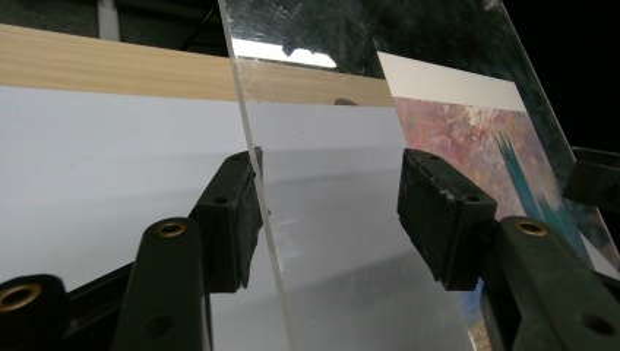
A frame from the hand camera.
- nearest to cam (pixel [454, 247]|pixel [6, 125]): pixel [454, 247]
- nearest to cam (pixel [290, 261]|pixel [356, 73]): pixel [290, 261]
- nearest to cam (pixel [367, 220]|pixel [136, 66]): pixel [367, 220]
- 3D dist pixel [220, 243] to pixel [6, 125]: 20.3 cm
